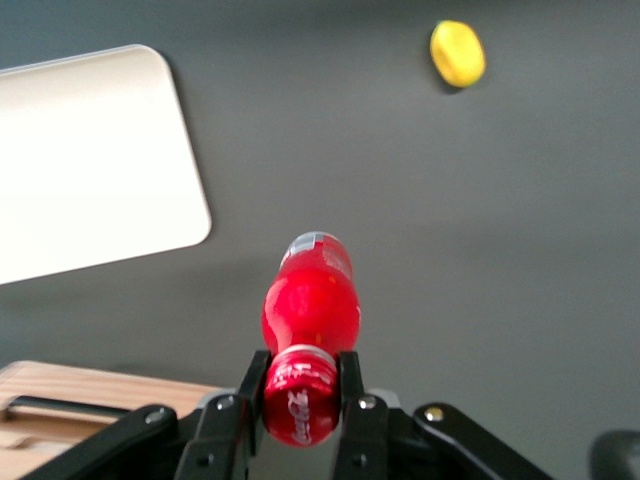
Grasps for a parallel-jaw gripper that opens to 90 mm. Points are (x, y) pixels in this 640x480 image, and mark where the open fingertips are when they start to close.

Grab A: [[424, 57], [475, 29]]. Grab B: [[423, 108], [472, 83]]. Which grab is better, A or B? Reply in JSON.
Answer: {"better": "A", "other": "finger_hits_object"}

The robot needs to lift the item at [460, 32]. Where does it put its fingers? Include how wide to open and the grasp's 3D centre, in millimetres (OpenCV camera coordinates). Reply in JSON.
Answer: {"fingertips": [[430, 68], [479, 40]], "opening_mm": 75, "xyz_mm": [174, -248, 511]}

